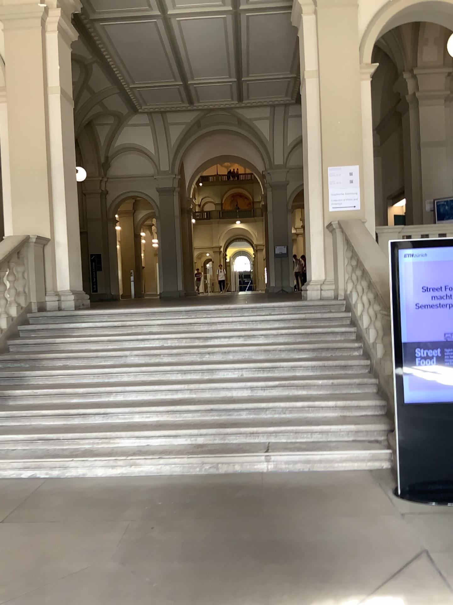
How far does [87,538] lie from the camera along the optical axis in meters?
3.14

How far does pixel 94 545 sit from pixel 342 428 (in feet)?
7.63

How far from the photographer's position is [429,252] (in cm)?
356

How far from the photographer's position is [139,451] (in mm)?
4395

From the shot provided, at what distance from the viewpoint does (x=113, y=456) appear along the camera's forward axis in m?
4.37

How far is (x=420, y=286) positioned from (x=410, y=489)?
1420mm

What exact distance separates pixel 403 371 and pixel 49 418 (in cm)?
313

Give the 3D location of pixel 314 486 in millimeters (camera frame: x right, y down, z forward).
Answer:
(667, 1441, 3812)

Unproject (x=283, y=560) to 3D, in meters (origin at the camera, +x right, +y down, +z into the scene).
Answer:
(0.32, 1.47, 2.81)

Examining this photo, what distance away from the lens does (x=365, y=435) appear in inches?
173

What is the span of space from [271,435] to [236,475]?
1.63 ft

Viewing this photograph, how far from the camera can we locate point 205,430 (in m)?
4.47

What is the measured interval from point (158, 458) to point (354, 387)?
2.02 metres

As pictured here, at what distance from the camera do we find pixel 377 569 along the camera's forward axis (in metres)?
2.69

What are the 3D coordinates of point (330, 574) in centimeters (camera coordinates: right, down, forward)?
(55, 147, 266)

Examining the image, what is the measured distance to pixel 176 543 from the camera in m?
3.03

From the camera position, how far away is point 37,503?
371 cm
